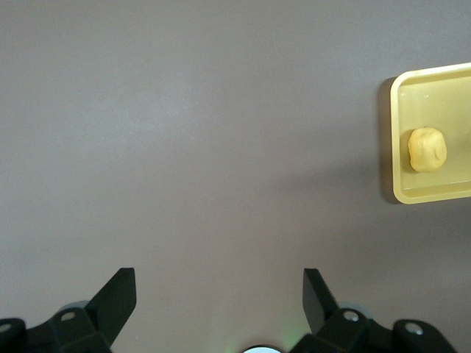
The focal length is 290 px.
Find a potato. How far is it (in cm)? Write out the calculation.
Location: (427, 148)
Edges: (424, 127), (430, 171)
Size in the image = √((430 - 424)² + (171 - 127)²) = 44 px
Real size ≈ 8.8 cm
Depth = focal length · real size / size in the image = 290 · 8.8 / 44 = 58.0 cm
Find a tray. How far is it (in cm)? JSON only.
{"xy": [430, 195], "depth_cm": 59.0}
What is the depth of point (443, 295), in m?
0.642
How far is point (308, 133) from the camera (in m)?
0.583
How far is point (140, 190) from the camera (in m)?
0.616
